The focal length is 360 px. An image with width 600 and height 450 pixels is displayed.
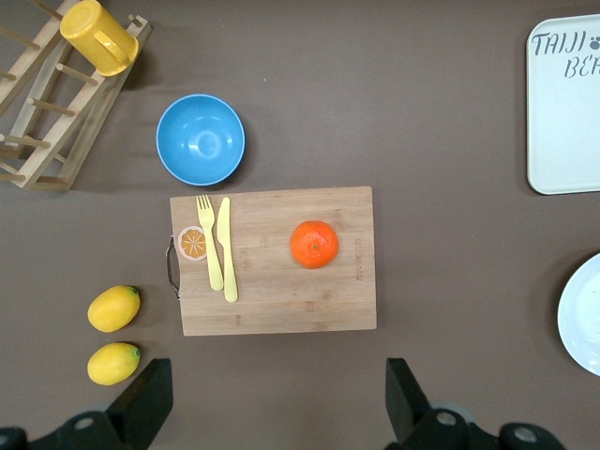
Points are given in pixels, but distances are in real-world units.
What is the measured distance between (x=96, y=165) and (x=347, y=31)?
0.468 m

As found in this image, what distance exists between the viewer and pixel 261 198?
0.590 m

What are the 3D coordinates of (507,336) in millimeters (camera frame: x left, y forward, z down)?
(-346, 610, 181)

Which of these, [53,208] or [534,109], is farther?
[53,208]

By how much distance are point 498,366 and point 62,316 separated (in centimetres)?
76.4

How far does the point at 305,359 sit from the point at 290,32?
54.1 cm

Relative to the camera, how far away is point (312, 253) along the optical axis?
0.536m

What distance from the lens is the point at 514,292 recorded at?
1.974 feet

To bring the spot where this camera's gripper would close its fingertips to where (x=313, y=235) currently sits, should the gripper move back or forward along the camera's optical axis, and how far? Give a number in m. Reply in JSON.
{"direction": "forward", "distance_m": 0.370}

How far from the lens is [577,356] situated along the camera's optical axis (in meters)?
0.588

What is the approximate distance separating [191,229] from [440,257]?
413mm

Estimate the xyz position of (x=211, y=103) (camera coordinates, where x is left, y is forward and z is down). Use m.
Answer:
(0.141, 0.557, -0.193)

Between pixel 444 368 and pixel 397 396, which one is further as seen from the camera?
pixel 444 368

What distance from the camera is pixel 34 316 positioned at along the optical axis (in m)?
0.640

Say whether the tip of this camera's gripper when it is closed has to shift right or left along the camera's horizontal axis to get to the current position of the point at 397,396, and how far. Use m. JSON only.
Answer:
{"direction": "right", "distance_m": 0.044}

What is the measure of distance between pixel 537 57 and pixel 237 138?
0.483 metres

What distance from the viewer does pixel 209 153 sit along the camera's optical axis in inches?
23.10

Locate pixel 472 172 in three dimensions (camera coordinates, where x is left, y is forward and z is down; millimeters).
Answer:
(-273, 585, -92)

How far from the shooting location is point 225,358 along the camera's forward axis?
633 mm

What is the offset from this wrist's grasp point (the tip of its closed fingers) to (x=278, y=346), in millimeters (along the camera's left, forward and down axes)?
(31, 463, 140)

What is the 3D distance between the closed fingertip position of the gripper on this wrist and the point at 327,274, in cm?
43.7

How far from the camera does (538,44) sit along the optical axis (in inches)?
21.94

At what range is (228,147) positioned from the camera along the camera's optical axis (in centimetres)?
58.1

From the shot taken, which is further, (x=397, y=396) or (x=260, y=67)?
(x=260, y=67)

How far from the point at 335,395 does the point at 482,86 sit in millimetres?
567
